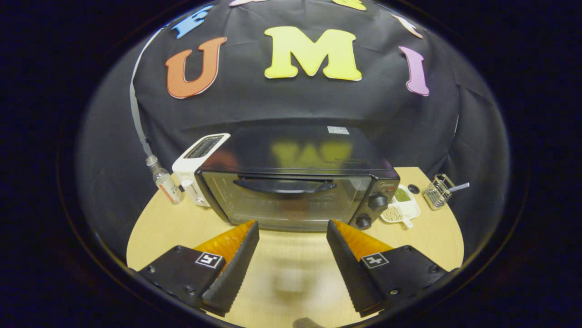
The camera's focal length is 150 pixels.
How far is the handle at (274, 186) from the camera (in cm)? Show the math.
Real size ≈ 13.6 cm
Opposite edges: (237, 185), (331, 188)
Size in pixels = sqrt((331 - 237)^2 + (188 - 185)^2) = 94 px
Depth = focal length * real size / size in pixels = 150 * 13.6 / 94 = 21.7 cm
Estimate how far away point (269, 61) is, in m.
0.39
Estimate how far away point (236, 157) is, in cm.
24.1
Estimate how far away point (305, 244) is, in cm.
27.8
